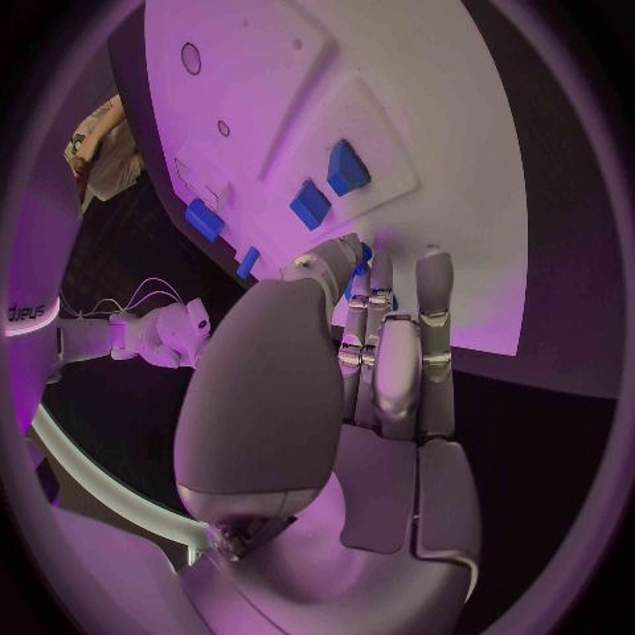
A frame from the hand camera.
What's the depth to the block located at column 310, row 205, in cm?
10.4 centimetres
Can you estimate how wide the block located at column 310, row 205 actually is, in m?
0.020 metres
